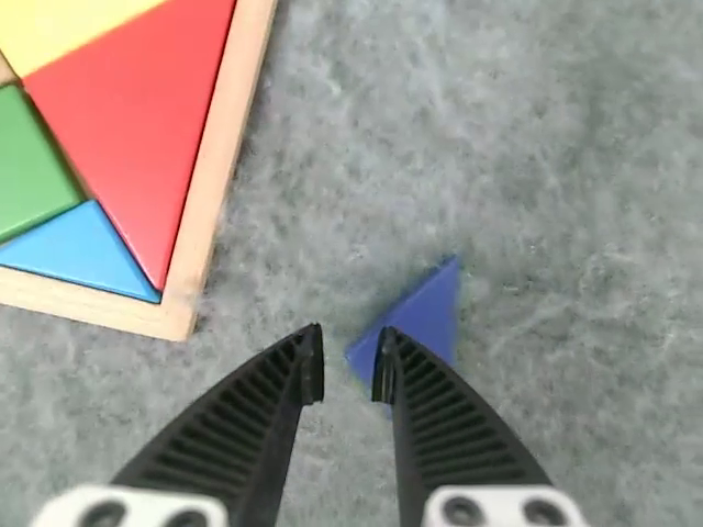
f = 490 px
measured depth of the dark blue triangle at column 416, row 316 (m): 0.161
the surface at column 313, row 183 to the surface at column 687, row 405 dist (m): 0.157
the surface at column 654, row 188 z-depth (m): 0.172
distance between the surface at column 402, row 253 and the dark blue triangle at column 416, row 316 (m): 0.021
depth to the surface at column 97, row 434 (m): 0.156
